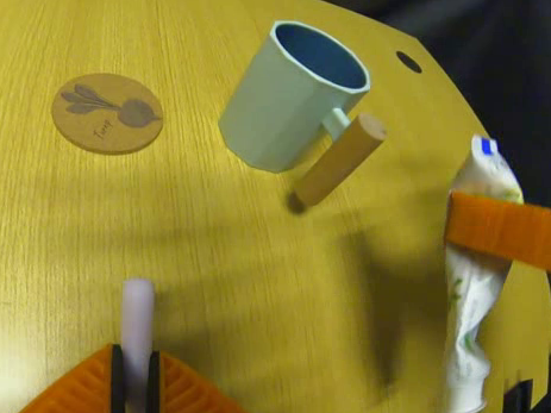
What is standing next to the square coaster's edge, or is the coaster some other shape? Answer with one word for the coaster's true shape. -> Round
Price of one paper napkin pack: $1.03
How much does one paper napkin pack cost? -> $1.03
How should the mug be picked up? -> Grip it gently by its handle or around its body and keep it upright.
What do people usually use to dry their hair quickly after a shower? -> A hair dryer
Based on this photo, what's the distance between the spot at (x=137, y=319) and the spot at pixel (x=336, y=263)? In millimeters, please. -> 180 millimetres
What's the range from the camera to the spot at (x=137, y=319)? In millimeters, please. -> About 127 millimetres from the camera.
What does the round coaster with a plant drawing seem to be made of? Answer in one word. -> Cork
